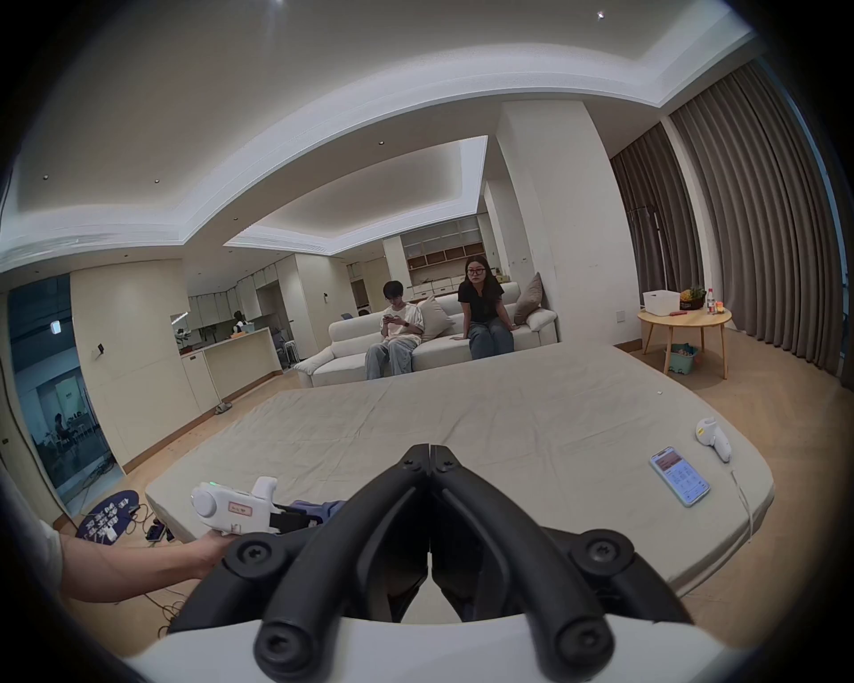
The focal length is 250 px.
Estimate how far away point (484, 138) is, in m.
2.15
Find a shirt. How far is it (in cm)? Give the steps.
Pixel: (485, 311)
Edges: (458, 299), (496, 302)
Size in pixels = sqrt((496 - 458)**2 + (302 - 299)**2) = 38 px
Real size ~ 33.1 cm
Depth = focal length * real size / size in pixels = 250 * 33.1 / 38 = 217.8 cm
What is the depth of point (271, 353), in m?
4.37
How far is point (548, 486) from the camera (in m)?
0.41
